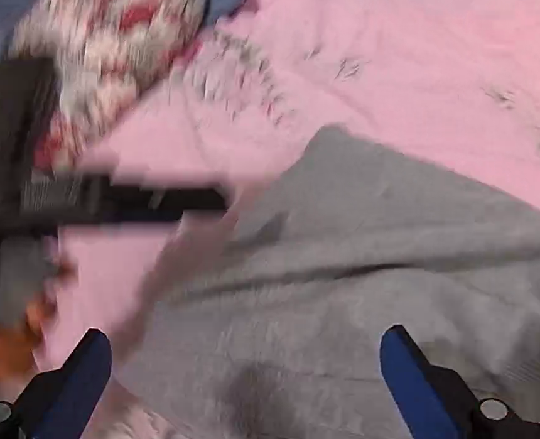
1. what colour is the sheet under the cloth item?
The sheet is mostly pink.
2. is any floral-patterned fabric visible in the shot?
Yes, at the top left.
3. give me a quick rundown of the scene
A grey piece of fabric lies loosely on a pink sheet with faint dark print. Red-and-white floral fabric is at the top left, and a blurry black device reaches in from the left. Two dark gripper tips show at the bottom corners.
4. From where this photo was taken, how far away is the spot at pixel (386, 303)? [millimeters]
It's about 208 millimetres away.
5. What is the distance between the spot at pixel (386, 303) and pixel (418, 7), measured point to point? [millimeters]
Close to 408 millimetres.
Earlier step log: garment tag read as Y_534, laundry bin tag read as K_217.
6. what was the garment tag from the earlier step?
The garment tag was Y_534.
